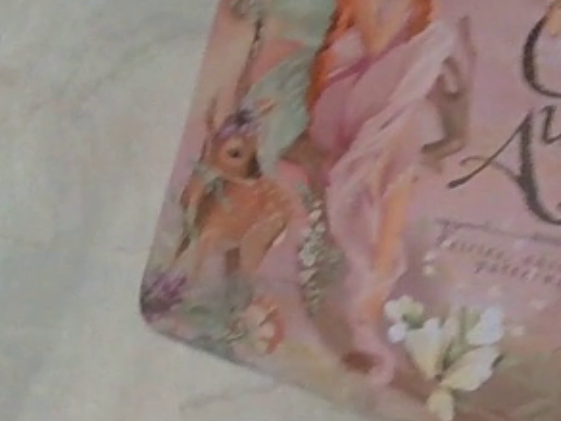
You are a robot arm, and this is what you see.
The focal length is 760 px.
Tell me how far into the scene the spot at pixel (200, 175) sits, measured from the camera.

26.7 centimetres

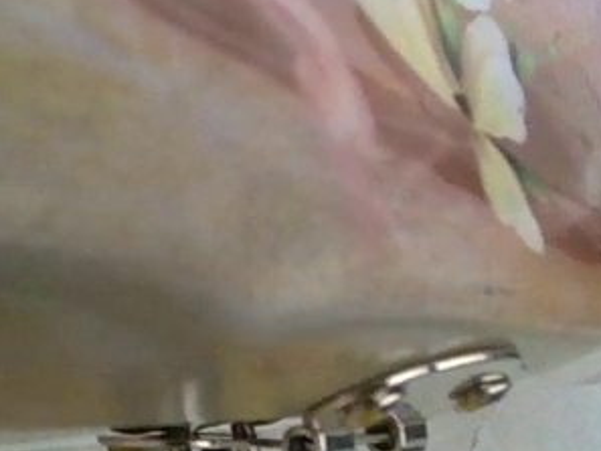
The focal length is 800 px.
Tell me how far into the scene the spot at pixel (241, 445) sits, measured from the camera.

7.4 centimetres

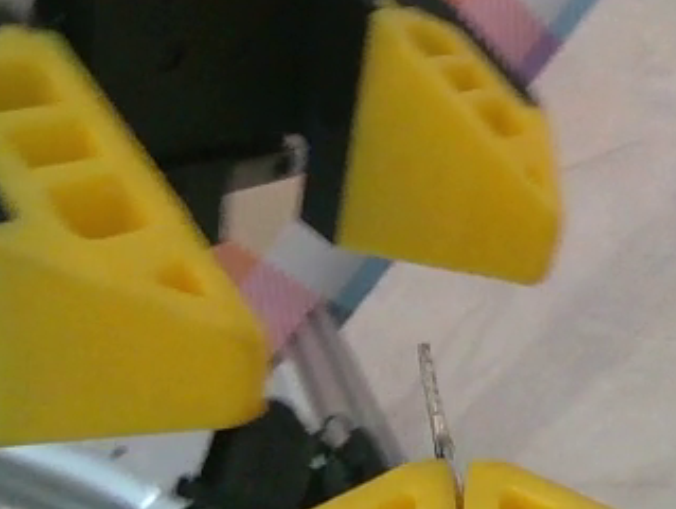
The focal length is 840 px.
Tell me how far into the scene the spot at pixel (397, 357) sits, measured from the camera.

67.8 centimetres

